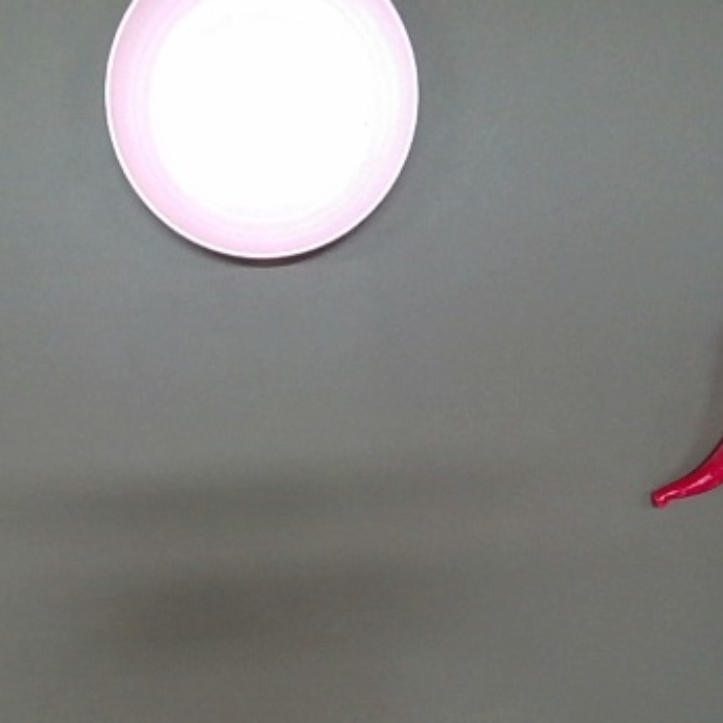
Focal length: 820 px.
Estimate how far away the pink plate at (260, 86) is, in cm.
51.8
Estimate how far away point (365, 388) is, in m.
0.565
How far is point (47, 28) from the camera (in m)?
0.525
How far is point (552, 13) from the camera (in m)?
0.526
